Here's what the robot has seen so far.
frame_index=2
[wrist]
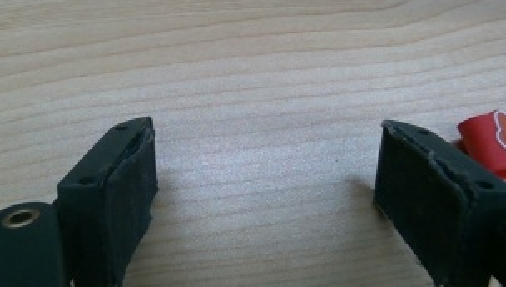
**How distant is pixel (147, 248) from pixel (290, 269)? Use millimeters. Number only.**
39

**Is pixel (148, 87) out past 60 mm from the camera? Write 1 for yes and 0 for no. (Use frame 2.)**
1

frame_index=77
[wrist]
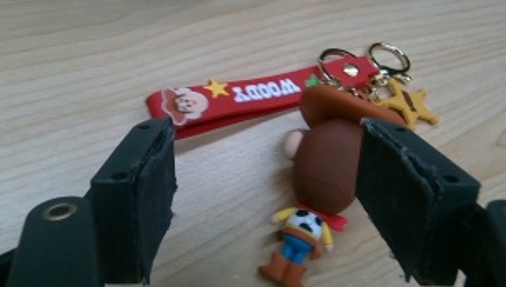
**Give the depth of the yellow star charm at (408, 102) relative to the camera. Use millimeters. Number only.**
173

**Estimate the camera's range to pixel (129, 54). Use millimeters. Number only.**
161

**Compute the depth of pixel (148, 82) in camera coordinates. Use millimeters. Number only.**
156

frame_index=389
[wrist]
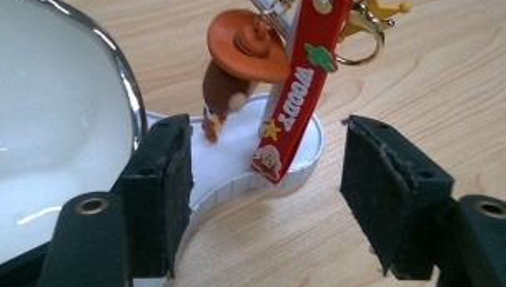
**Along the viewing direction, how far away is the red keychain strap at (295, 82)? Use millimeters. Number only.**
150

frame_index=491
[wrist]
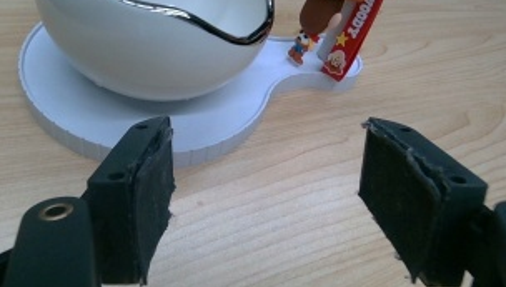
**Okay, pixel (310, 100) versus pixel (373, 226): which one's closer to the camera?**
pixel (373, 226)

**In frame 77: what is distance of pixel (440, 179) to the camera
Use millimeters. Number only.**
72

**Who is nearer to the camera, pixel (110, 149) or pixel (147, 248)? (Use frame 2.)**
pixel (110, 149)

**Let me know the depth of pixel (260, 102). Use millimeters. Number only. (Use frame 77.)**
153

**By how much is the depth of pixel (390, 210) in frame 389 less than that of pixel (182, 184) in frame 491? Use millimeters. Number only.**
124

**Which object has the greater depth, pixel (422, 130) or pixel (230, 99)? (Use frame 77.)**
pixel (422, 130)

